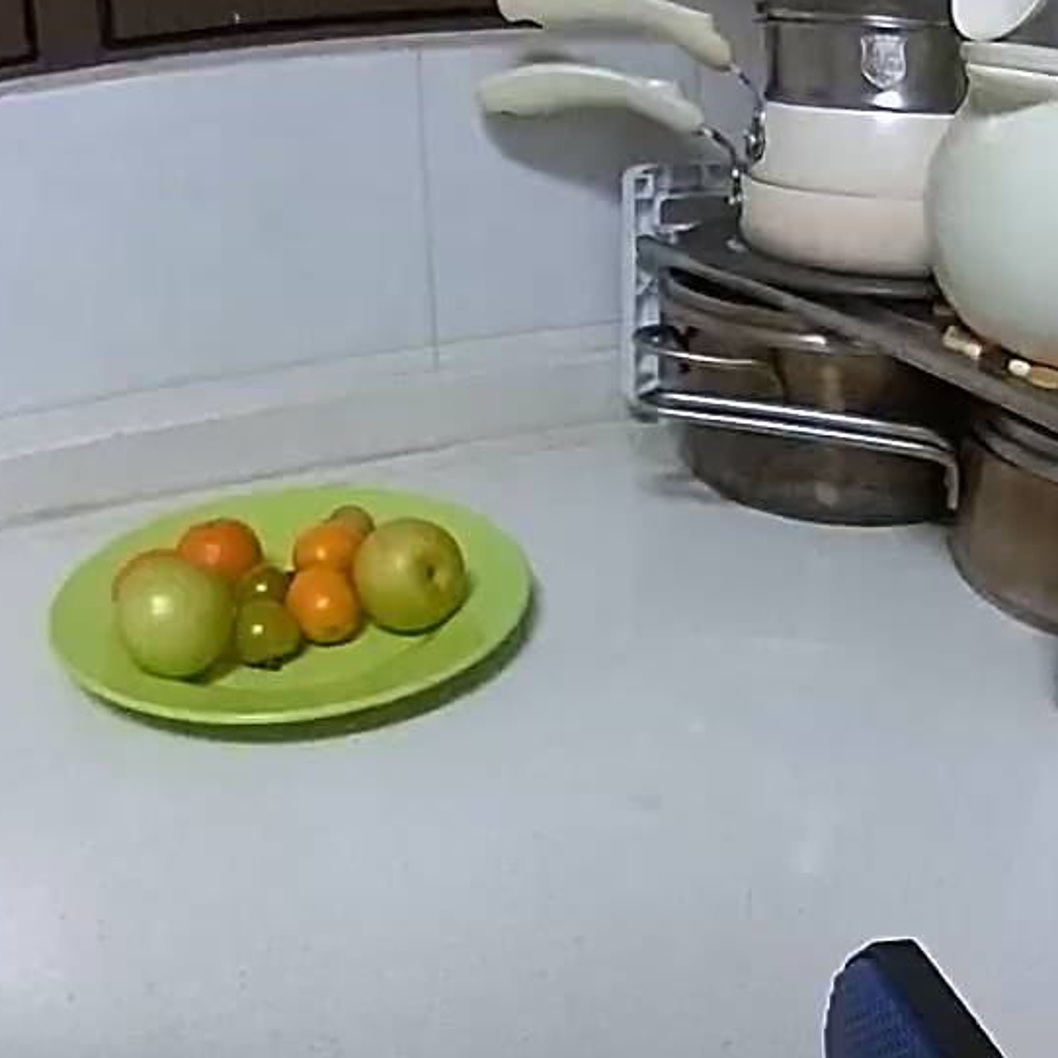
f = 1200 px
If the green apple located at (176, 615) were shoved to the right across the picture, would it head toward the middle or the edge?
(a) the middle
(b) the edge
a
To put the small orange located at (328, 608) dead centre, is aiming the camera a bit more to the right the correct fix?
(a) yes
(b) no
b
